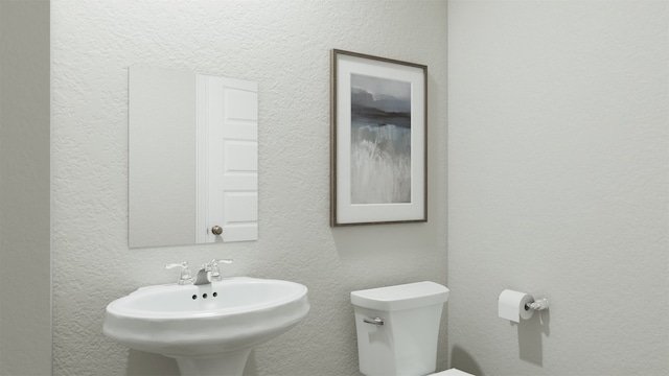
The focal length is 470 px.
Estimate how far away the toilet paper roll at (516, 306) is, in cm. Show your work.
Opposite edges: (497, 311), (534, 311)
Actual size: about 15.0 cm
Size in pixels = 534 - 497 = 37 px
Depth = focal length * actual size / size in pixels = 470 * 15.0 / 37 = 190.5 cm
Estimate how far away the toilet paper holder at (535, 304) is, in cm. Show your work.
Opposite edges: (525, 307), (548, 302)
Actual size: about 9.7 cm
Size in pixels = sqrt((548 - 525)^2 + (307 - 302)^2) = 24 px
Depth = focal length * actual size / size in pixels = 470 * 9.7 / 24 = 190.0 cm
